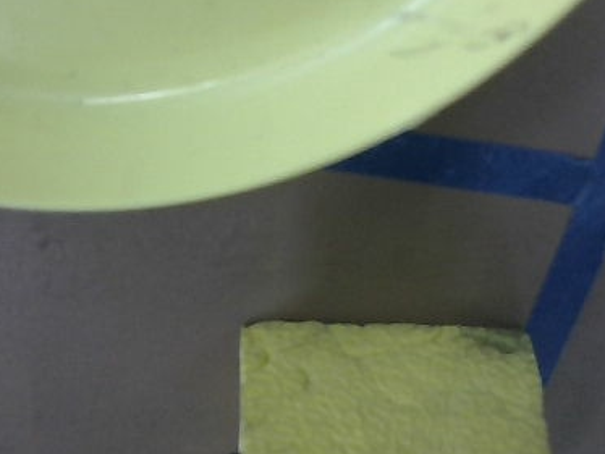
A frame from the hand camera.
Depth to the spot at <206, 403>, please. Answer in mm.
168 millimeters, roughly.
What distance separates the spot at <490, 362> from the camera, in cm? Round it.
14 centimeters, roughly.
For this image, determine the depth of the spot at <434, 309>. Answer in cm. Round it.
Roughly 15 centimeters from the viewpoint.
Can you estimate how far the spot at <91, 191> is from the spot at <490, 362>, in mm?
Somewhere around 79 millimeters.
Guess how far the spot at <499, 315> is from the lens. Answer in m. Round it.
The spot at <499, 315> sits about 0.15 meters away.
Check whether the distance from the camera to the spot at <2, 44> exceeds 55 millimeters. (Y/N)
Y
